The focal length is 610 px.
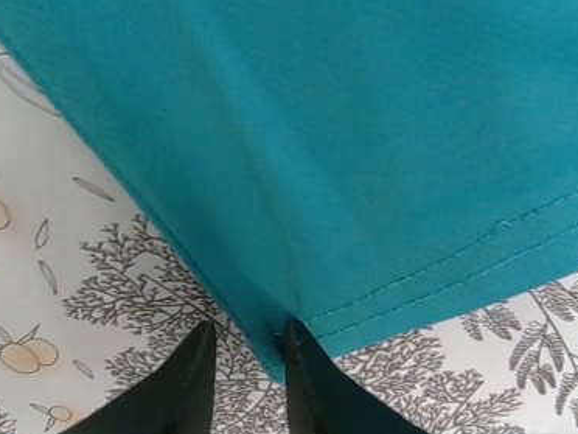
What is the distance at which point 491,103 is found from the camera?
11.9 cm

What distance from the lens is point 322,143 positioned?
0.12 metres

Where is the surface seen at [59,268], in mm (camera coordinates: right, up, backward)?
(-52, -12, -135)

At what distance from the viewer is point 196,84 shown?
4.43 inches

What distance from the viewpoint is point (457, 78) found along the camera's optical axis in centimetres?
11.6

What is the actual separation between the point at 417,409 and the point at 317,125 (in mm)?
94

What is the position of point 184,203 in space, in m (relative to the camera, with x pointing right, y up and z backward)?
(-0.022, 0.003, -0.126)

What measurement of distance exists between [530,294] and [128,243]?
0.10 m

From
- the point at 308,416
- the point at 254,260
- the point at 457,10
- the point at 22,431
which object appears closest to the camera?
the point at 308,416

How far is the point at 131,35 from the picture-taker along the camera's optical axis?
0.350 feet

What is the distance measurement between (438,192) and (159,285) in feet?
0.21

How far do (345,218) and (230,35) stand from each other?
46mm

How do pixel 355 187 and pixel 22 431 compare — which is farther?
pixel 22 431

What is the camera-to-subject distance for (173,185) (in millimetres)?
124

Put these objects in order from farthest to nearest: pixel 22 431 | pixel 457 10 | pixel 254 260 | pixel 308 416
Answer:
pixel 22 431, pixel 254 260, pixel 457 10, pixel 308 416

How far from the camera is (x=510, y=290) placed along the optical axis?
147 millimetres

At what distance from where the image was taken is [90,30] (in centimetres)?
10.5

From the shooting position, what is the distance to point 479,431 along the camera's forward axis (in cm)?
17.9

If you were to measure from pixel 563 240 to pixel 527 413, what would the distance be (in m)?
0.06

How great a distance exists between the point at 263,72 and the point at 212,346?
0.06m

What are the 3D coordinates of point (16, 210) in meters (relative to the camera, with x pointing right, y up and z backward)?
(-0.057, 0.001, -0.125)

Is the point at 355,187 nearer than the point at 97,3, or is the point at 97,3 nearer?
the point at 97,3

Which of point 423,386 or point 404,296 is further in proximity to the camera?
point 423,386
